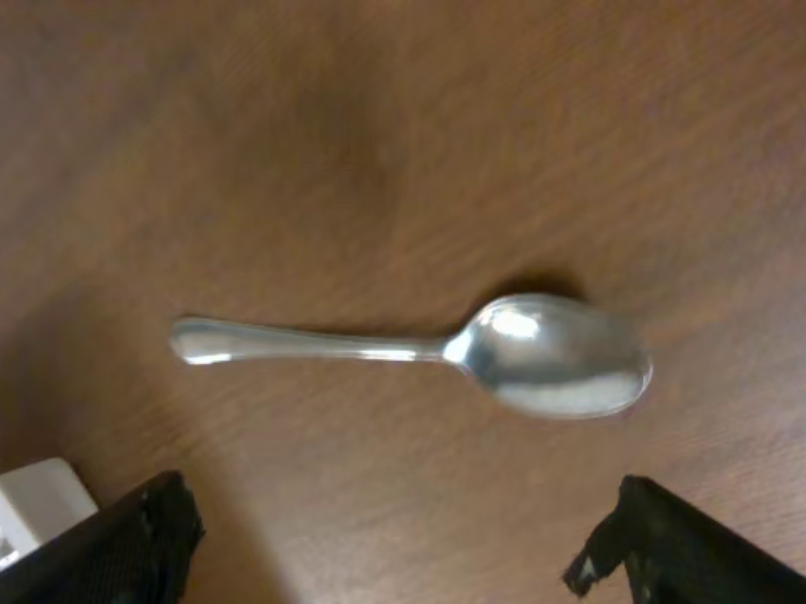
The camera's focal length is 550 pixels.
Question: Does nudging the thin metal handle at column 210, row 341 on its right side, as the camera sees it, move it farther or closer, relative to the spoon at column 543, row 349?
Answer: Farther

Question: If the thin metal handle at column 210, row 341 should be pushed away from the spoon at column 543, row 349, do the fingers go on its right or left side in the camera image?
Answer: Right

